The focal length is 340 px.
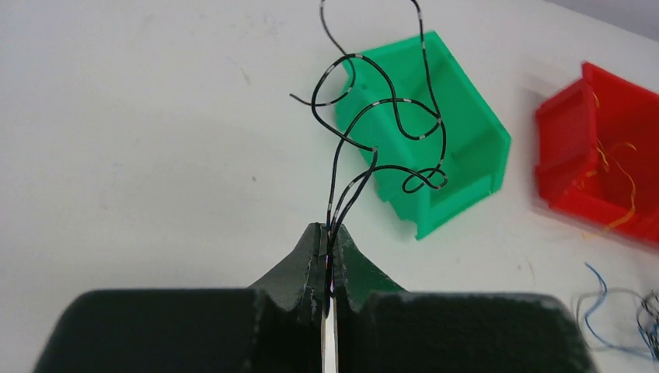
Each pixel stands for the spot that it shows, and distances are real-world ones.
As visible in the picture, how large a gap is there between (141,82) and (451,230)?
0.359 metres

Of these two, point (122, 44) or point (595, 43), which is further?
point (595, 43)

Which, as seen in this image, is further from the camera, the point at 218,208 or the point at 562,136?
the point at 562,136

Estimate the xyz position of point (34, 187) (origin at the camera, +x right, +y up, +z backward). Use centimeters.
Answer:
(-25.4, 0.2, -28.3)

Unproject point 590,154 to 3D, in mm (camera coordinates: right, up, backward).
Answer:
(272, 38, -354)

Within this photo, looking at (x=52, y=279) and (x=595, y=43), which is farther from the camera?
(x=595, y=43)

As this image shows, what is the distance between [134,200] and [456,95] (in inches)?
12.99

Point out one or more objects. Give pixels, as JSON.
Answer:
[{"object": "black strands", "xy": [331, 210]}]

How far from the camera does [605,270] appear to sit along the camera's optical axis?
404 mm

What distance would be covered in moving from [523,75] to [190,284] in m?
0.513

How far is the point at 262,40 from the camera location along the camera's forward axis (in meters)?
0.395

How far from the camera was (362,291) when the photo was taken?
75mm

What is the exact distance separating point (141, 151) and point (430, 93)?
0.307m

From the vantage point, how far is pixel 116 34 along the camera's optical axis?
0.351 m

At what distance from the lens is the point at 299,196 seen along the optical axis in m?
0.339

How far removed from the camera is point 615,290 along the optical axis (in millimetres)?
397

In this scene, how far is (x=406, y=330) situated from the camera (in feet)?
0.102

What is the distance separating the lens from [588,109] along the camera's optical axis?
0.376 meters
